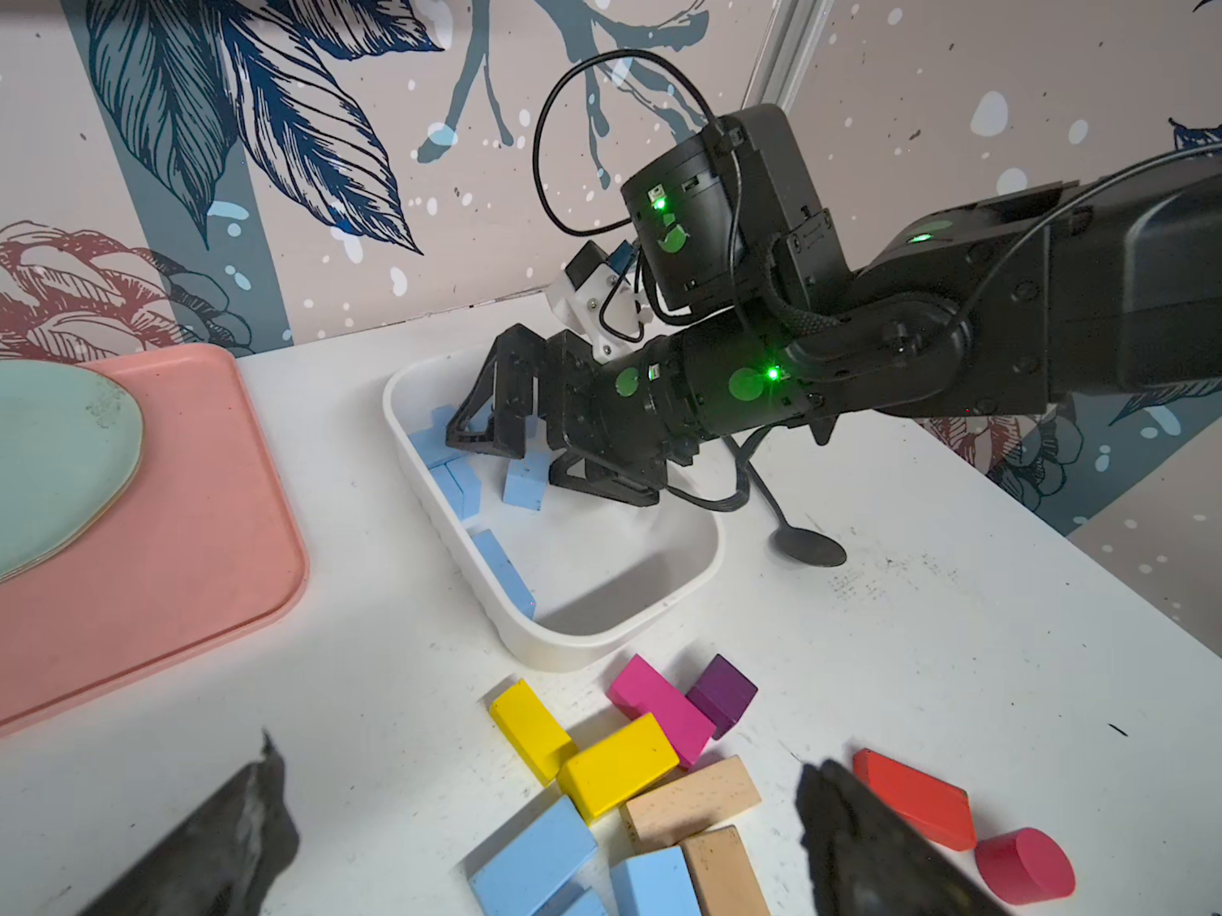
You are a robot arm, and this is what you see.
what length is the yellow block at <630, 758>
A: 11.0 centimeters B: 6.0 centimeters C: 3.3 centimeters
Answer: B
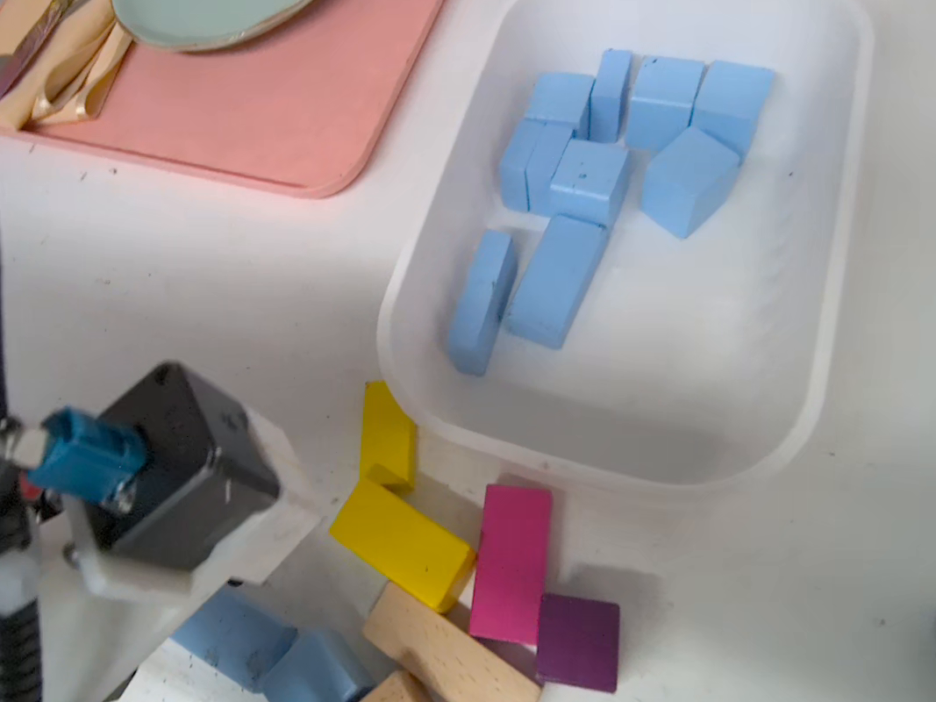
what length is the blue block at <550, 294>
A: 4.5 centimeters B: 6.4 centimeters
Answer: B
